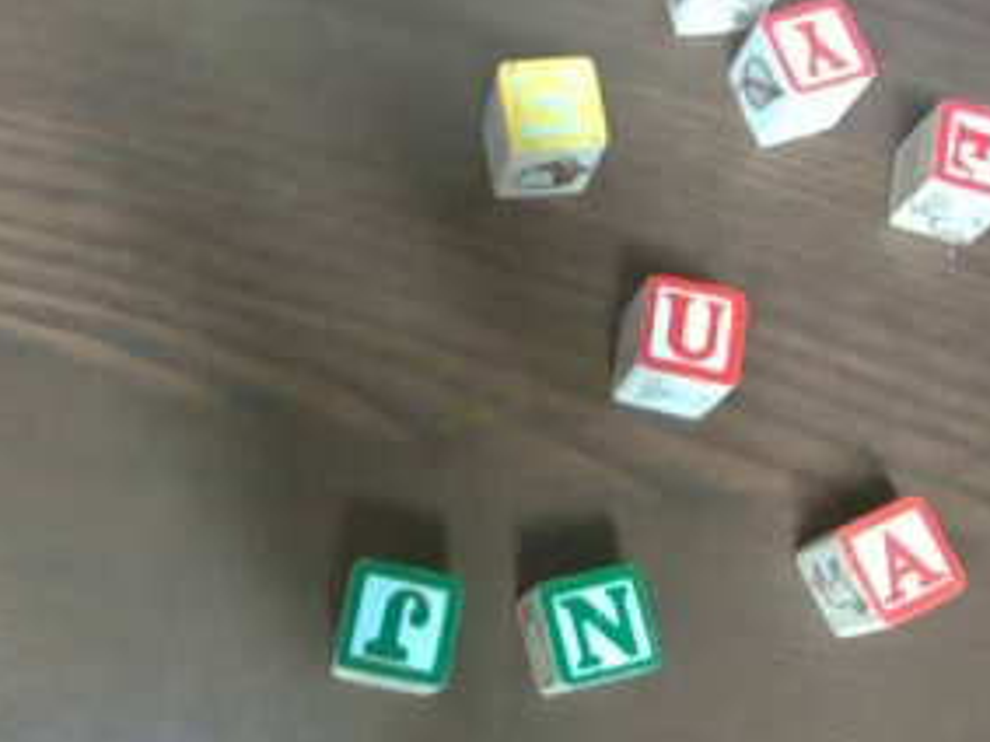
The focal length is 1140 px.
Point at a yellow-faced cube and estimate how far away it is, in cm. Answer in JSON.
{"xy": [543, 127], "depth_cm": 34.7}
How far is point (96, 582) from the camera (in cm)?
33.0
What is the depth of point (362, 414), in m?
0.350
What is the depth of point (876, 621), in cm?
32.3
